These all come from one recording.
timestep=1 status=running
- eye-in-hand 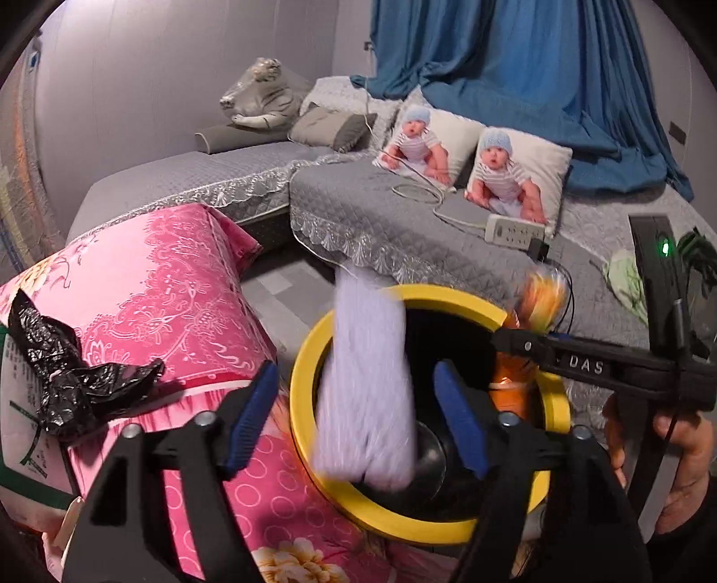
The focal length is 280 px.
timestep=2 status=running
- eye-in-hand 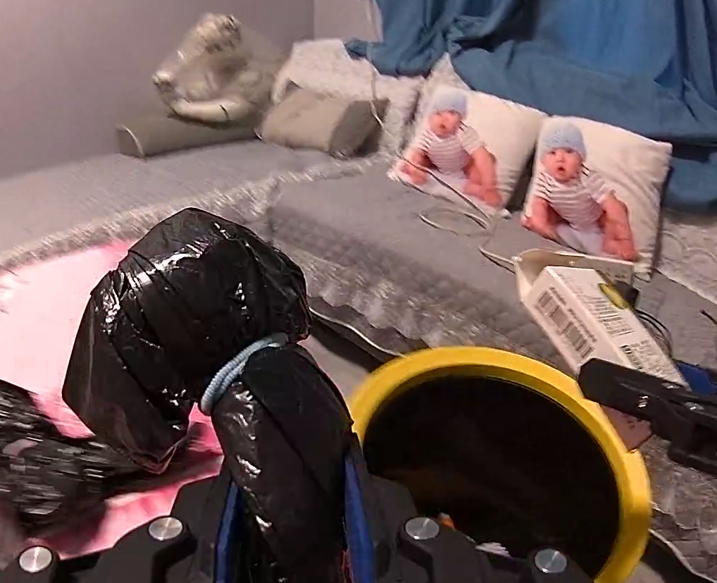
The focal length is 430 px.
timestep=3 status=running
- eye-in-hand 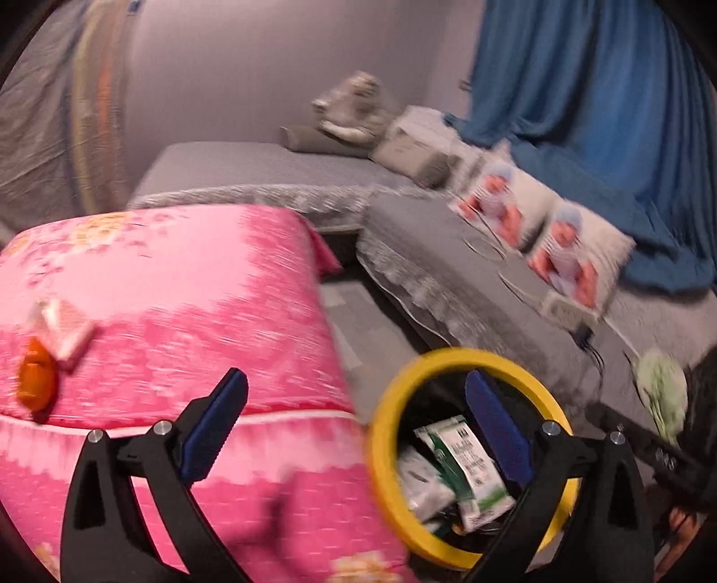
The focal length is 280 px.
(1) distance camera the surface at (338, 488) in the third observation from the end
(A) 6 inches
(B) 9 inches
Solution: A
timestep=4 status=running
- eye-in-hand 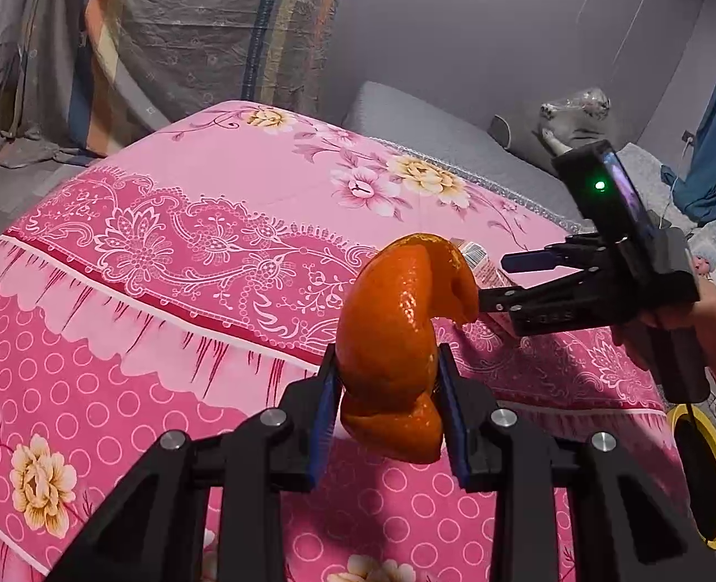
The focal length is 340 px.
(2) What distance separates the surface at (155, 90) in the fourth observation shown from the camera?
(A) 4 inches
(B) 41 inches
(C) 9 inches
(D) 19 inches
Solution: B
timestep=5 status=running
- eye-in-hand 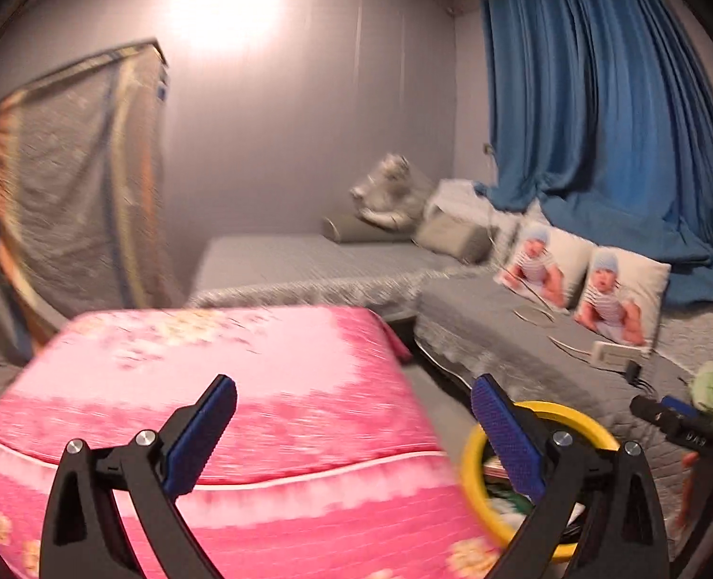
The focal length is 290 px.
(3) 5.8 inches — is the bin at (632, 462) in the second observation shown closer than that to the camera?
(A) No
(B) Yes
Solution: A
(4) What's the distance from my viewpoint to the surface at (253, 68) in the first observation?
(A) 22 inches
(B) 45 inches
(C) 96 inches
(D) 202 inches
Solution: B
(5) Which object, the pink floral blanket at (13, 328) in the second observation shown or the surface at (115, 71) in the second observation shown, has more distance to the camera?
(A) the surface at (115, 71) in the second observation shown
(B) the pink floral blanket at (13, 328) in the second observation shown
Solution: A
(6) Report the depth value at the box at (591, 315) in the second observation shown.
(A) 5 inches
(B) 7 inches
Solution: B
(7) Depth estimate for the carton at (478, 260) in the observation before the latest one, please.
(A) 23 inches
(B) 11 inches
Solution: B
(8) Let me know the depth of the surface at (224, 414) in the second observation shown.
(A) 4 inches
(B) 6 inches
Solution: A
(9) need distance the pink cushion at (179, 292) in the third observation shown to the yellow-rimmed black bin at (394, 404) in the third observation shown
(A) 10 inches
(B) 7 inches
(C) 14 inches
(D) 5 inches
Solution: A
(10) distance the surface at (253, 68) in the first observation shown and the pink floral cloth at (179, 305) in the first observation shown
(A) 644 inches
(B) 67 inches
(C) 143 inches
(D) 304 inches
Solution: B
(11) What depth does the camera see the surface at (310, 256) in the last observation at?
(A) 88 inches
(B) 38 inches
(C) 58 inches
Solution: C
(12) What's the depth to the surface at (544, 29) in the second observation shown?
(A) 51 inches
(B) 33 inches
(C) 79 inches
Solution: A
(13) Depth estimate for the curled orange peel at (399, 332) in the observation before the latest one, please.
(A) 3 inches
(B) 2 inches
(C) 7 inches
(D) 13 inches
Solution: A
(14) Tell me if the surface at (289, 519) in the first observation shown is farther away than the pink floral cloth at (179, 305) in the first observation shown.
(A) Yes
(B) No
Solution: B
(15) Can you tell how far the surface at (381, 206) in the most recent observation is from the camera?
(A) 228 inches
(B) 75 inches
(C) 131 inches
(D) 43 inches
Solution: B
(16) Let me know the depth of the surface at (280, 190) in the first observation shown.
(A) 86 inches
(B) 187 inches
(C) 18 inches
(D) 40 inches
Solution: D
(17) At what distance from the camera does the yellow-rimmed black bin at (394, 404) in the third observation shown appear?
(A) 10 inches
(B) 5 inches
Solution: A
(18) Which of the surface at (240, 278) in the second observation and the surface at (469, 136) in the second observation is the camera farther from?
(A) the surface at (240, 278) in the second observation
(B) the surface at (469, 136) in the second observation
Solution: B
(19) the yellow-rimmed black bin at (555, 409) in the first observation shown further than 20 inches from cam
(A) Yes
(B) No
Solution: B
